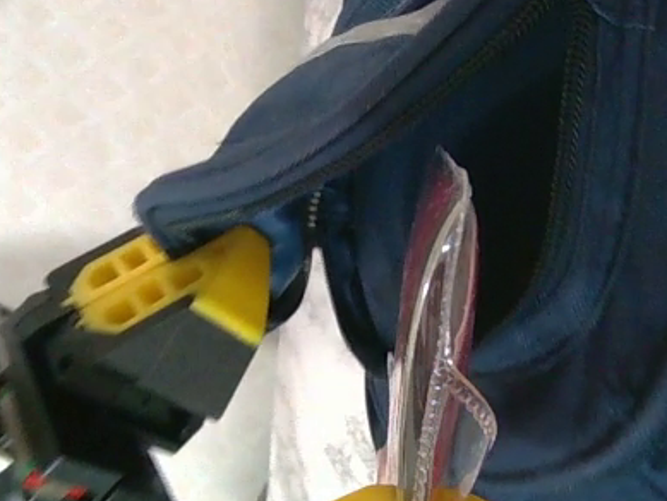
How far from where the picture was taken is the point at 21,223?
2.391 ft

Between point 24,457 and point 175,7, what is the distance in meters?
0.67

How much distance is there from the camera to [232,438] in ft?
2.67

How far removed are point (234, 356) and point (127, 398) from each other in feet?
0.12

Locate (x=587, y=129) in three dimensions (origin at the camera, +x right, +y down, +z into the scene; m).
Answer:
(0.052, -0.025, 0.134)

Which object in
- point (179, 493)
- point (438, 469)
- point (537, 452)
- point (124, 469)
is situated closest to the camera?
point (438, 469)

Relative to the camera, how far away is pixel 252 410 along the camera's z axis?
0.82m

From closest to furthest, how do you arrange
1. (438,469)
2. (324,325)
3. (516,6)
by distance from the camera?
(438,469) → (516,6) → (324,325)

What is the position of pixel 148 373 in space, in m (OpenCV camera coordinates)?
(-0.059, 0.039, 0.222)

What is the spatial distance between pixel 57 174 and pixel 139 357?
58.0cm

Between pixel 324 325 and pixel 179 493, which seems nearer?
pixel 324 325

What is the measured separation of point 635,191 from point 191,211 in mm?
111

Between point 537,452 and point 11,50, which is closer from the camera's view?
point 537,452

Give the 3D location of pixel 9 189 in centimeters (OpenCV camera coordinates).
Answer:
(-32.7, -6.1, 72.2)

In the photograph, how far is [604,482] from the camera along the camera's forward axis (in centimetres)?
16.6

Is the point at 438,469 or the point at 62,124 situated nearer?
the point at 438,469

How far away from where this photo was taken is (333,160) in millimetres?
143

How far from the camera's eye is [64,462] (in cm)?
19.7

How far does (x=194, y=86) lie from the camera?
79.0 centimetres

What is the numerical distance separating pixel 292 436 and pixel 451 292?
2.103 feet

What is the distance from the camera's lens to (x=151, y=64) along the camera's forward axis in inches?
30.35

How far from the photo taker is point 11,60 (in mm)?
719

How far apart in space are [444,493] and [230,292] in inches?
6.29
